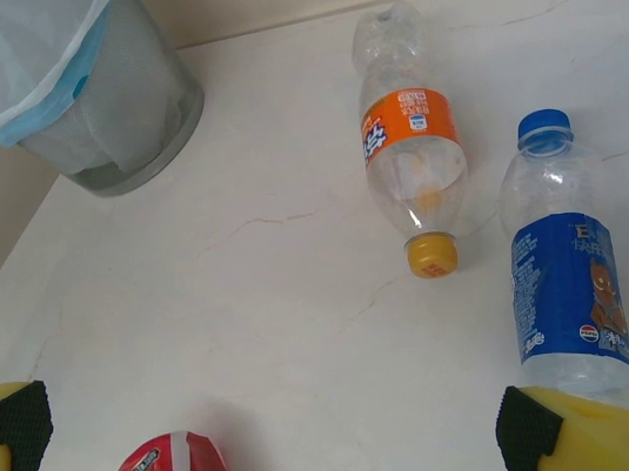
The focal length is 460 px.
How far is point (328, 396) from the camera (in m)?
0.321
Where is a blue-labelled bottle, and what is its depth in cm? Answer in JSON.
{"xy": [573, 335], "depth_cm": 21.0}
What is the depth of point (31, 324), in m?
0.543
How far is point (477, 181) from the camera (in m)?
0.348
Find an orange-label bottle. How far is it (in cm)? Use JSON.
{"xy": [408, 113], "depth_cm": 32.2}
